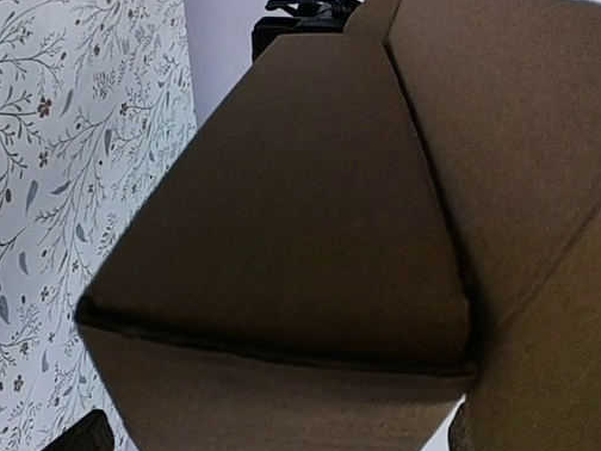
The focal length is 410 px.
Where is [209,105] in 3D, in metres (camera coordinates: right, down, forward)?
(-0.186, -0.248, 0.800)

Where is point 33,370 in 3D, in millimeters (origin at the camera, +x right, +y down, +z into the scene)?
(-263, 146, 326)

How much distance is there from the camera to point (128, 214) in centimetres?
52.8

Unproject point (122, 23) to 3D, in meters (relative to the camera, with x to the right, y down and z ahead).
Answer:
(-0.195, -0.225, 0.383)

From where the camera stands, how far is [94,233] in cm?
43.7

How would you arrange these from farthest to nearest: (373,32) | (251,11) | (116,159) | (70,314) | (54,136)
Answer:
(251,11) → (116,159) → (70,314) → (54,136) → (373,32)

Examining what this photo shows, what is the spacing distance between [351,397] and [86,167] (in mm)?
421

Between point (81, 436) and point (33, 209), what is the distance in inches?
12.11

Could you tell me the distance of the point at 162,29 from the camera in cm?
50.3

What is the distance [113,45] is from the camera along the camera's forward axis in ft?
1.247

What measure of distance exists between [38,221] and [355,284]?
35.9cm

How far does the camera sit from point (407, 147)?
0.268 feet

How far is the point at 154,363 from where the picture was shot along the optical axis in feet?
0.152

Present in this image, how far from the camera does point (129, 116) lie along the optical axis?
469 millimetres

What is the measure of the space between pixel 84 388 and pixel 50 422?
0.088 metres

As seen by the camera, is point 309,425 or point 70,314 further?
point 70,314

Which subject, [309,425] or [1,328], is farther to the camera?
[1,328]

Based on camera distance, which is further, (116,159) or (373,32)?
(116,159)

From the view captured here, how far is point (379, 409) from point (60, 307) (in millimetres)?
423

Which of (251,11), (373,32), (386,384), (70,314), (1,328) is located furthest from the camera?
(251,11)

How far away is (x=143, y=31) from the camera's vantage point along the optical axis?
0.446m

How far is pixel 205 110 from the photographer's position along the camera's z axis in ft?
2.659

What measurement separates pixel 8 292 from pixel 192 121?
548mm
